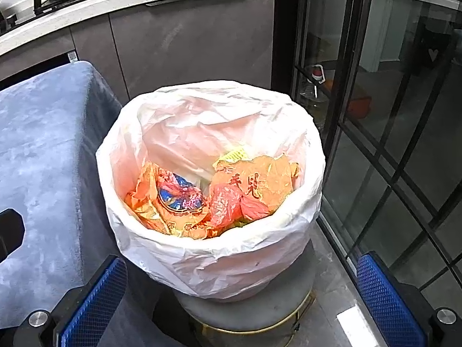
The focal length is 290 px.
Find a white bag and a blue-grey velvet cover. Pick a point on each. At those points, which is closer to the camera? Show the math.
White bag: at (183, 127), depth: about 39.9 cm
Blue-grey velvet cover: at (22, 150), depth: about 30.1 cm
Depths: 30.1 < 39.9
Answer: blue-grey velvet cover
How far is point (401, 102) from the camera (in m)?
0.550
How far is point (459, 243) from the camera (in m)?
0.456
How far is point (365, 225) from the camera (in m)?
0.811
